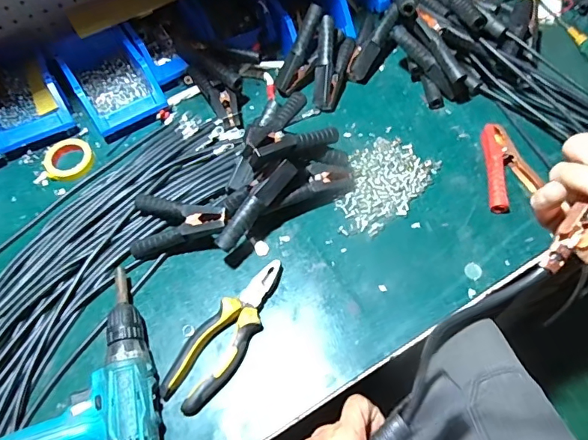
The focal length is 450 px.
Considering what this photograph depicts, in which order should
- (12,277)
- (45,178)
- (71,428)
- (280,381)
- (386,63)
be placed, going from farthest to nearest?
(386,63) > (45,178) > (12,277) > (280,381) > (71,428)

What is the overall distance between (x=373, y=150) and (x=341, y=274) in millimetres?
204

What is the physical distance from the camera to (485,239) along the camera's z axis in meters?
0.592

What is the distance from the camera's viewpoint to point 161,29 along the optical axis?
0.796 m

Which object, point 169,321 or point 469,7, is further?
point 469,7

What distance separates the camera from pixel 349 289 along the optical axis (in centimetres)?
57.1

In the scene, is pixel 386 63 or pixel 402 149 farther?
pixel 386 63

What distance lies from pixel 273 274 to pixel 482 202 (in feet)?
0.982

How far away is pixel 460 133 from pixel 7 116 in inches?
27.50

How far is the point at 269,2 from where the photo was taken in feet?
2.464

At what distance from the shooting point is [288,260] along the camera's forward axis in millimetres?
598

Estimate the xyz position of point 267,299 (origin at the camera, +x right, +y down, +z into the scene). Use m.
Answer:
(-0.034, 0.099, 0.570)

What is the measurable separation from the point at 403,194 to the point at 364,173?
2.44 inches

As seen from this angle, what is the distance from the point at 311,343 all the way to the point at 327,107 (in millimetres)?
365

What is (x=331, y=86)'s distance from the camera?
70.8 centimetres

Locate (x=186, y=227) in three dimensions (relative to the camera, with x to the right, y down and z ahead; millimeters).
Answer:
(-136, 10, 578)

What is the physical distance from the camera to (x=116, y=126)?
699 mm

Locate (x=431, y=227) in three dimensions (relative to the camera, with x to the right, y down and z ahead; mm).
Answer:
(183, 10, 606)

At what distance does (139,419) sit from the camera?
1.542ft

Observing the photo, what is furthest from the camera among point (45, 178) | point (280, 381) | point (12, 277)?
point (45, 178)

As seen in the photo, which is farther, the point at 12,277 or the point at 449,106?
the point at 449,106

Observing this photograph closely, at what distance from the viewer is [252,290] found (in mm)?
563

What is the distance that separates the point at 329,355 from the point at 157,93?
0.469m
